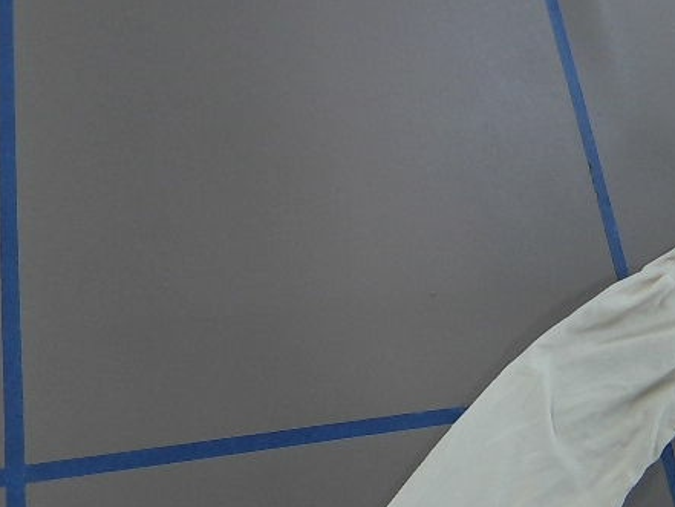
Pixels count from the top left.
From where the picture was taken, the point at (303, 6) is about 524 mm away.
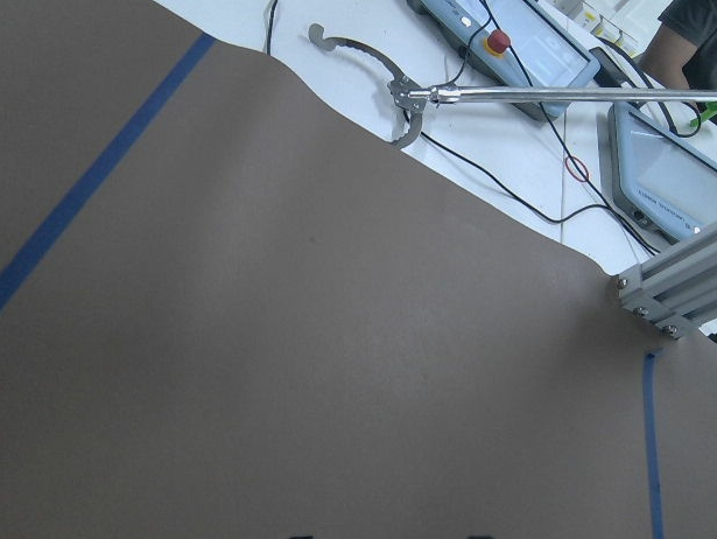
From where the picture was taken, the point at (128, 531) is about 217 mm away.
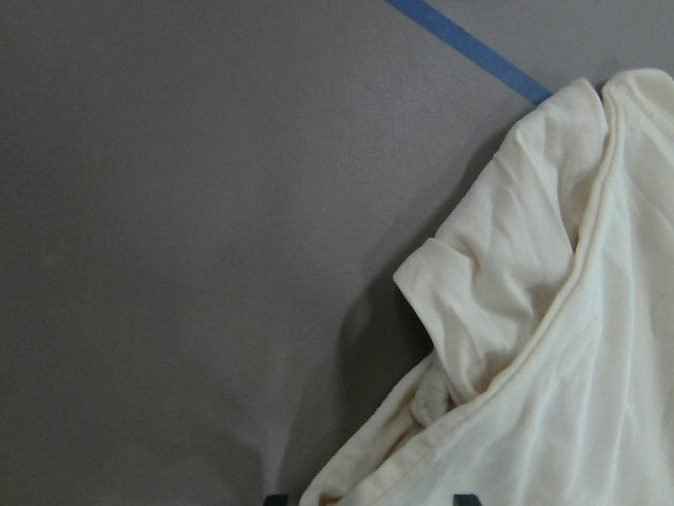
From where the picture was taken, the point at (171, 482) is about 144 mm away.
